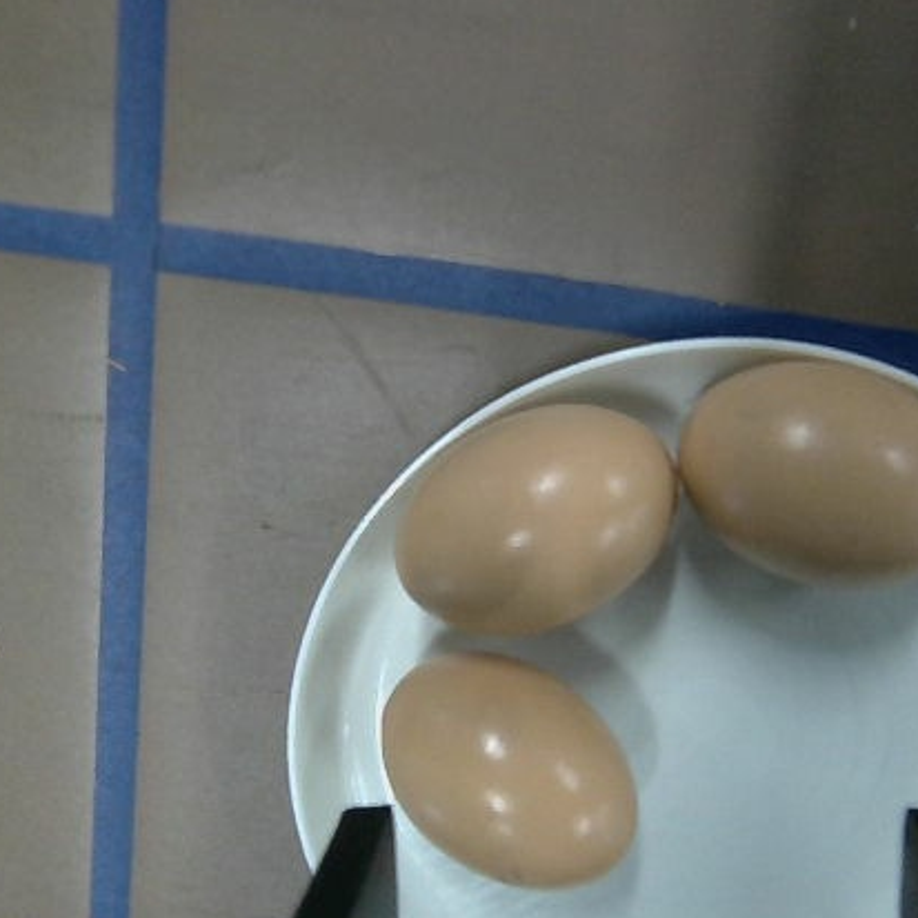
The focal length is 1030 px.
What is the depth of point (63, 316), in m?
0.22
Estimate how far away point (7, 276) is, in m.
0.22
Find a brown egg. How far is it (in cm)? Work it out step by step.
Location: (541, 516)
Edges: (409, 595), (661, 444)
Size in the image = √((661 − 409)² + (595 − 444)²) = 294 px
True size ≈ 5.7 cm
Distance = focal length × true size / size in the image = 1030 × 5.7 / 294 = 20.0 cm
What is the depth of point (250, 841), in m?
0.25
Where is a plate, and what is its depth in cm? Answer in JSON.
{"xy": [783, 714], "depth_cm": 23.3}
